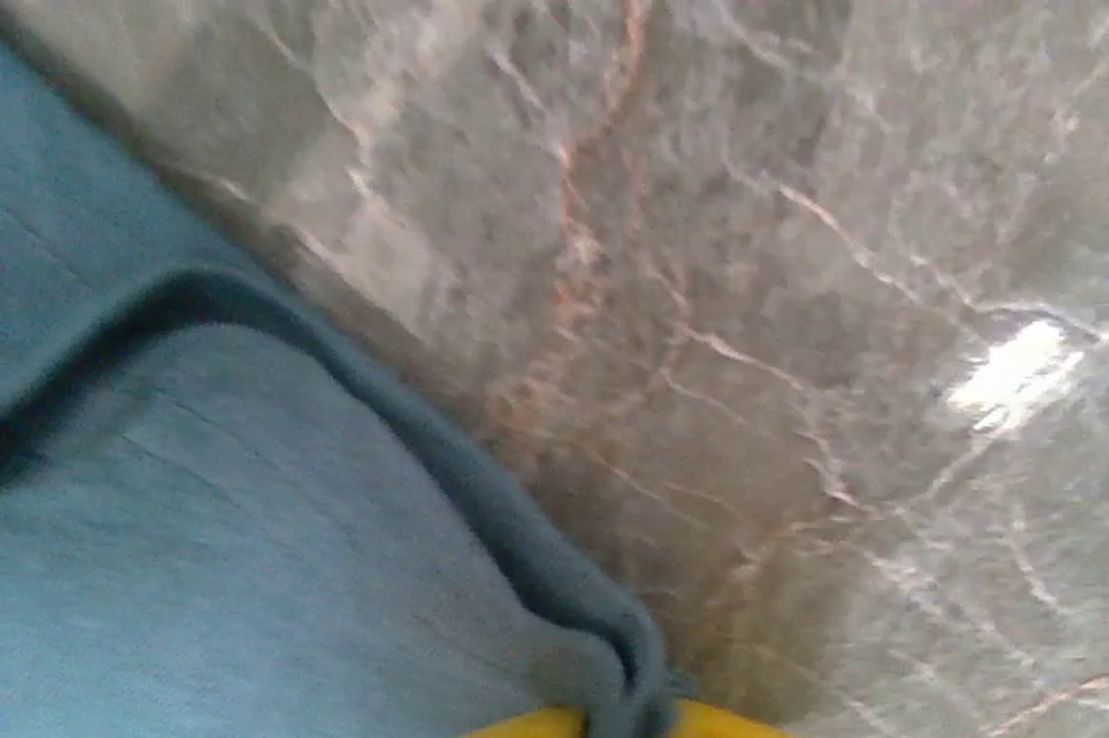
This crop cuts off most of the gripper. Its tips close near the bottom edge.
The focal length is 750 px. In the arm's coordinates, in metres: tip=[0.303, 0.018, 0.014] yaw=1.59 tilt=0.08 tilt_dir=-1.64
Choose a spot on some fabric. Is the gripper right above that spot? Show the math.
Fabric: pixel (278, 584)
Going straight down, the gripper lands at: (622, 733)
Gap right in the image ≈ -0.036 m
Gap up in the image ≈ 0.026 m
Image right, in the arm's axes = (cos(yaw), sin(yaw)) = (cos(1.59), sin(1.59)) = (-0.019, 1.000)
Image up, in the arm's axes = (-sin(yaw), cos(yaw)) = (-1.000, -0.019)
Move = gap right * image right + gap up * image up = -0.036 * (-0.019, 1.000) + 0.026 * (-1.000, -0.019) = (-0.025, -0.036) m
New position = tip + move = (0.303, 0.018) + (-0.025, -0.036) = (0.278, -0.018) m
Distance to move = sqrt((-0.025)^2 + (-0.036)^2) = 0.044 m
Lined up (within 0.02 m)? 0.044 >= 0.02, so no
